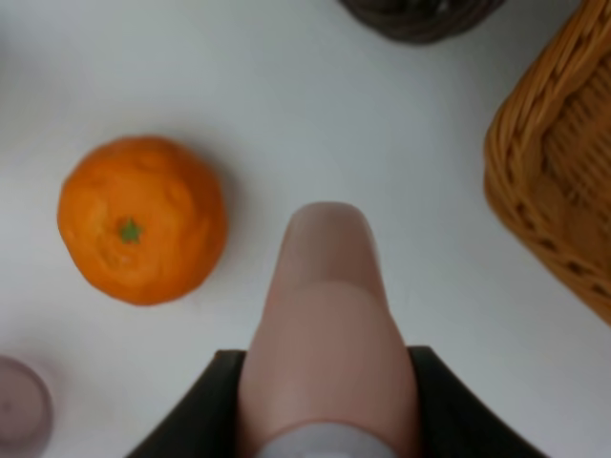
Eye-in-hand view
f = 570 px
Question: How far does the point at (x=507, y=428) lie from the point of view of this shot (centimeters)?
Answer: About 8.6 cm

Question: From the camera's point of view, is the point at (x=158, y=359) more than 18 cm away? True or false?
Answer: True

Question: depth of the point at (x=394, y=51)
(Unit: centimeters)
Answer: About 28.7 cm

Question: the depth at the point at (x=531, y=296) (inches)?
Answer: About 12.0 in

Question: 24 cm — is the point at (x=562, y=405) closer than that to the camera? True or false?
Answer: False

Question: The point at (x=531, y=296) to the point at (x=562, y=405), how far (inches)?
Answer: About 2.4 in

